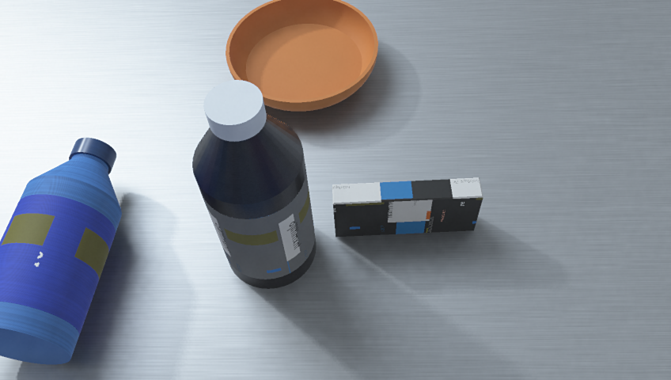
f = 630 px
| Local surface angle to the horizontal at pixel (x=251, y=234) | 90° |
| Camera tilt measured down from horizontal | 56° |
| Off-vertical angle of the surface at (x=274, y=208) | 0° |
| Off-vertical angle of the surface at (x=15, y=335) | 0° |
